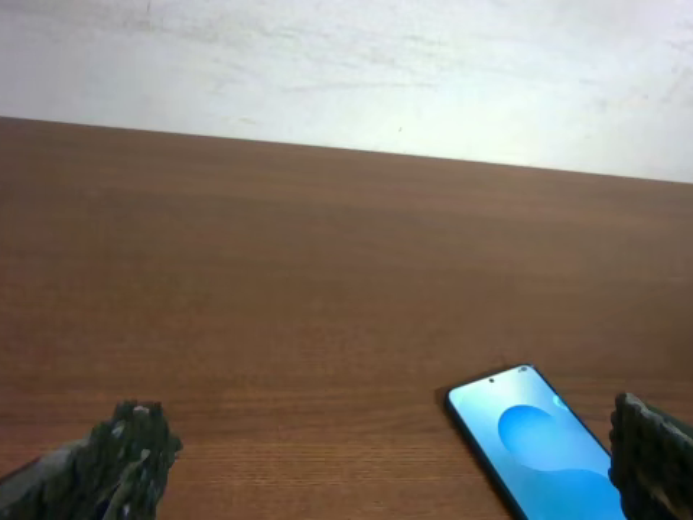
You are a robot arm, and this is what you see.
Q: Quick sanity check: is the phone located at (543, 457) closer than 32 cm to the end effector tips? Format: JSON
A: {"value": true}
